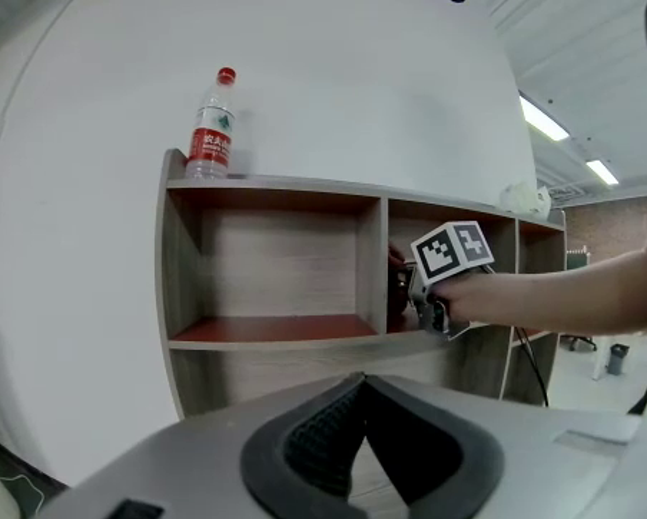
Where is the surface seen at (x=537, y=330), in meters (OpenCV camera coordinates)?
(0.532, 0.179, 0.369)

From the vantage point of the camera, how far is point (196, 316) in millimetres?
366

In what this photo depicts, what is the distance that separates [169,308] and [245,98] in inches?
17.08

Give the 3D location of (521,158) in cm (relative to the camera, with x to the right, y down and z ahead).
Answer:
(64.8, -35.4, 50.7)

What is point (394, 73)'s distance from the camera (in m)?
0.446

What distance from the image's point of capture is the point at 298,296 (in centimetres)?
41.7

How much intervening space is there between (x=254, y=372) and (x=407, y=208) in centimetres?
43.4

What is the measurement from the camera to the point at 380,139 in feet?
1.442

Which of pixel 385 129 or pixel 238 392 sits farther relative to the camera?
pixel 385 129

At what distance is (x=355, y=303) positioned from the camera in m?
0.423

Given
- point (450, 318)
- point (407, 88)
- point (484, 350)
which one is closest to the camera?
point (450, 318)

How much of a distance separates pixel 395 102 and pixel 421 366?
654mm

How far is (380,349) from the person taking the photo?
0.438 metres

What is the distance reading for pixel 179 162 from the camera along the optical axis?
0.286 metres

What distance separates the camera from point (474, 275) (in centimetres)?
24.0

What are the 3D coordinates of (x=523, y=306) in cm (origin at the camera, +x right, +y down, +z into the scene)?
(23.1, 5.4, 18.4)

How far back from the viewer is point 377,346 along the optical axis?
1.435 feet

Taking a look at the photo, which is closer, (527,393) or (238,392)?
(238,392)

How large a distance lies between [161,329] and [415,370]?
0.515 m

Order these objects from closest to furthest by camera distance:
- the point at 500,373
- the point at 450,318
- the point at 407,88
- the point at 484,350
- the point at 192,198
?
the point at 450,318
the point at 192,198
the point at 500,373
the point at 484,350
the point at 407,88

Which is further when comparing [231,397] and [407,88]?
[407,88]

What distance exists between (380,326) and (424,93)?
593 mm

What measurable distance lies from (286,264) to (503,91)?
94.6cm
